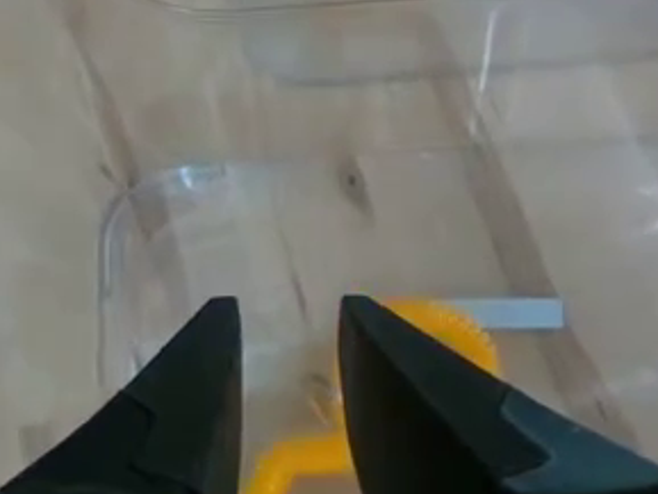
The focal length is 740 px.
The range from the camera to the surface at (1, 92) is 24.9cm.
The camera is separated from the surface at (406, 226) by 24.4cm.
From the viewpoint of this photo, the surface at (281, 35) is 25.6cm away.
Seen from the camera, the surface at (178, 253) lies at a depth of 24.0cm.
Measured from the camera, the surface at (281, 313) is 23.8cm away.
